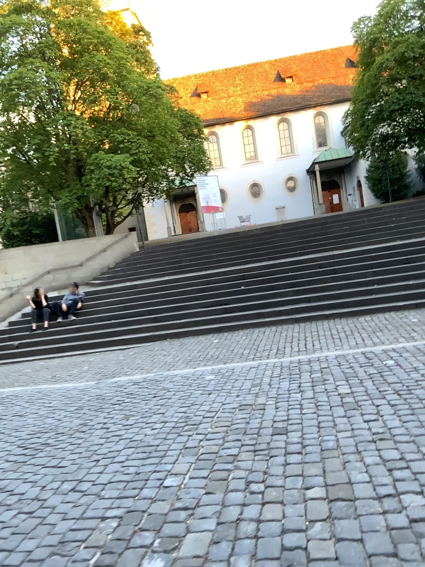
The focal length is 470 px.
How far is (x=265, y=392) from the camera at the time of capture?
4996 millimetres

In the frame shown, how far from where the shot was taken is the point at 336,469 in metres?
2.96

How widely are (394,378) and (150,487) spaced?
2.78 metres

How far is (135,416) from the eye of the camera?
4828 millimetres

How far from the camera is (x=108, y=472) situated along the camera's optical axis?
349cm

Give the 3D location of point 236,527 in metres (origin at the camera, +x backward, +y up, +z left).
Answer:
(-2.49, -1.31, -0.13)

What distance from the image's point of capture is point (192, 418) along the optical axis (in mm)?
4469

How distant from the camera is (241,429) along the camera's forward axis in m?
3.96

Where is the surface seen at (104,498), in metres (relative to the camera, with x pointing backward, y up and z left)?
(-3.07, -1.43, 0.70)

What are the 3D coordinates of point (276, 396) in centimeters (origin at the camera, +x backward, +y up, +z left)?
(-477, -120, -66)

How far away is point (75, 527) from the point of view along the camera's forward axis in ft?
9.09

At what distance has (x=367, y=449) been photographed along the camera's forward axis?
3184 millimetres

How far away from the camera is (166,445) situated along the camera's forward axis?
3863mm

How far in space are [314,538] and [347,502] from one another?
36 centimetres
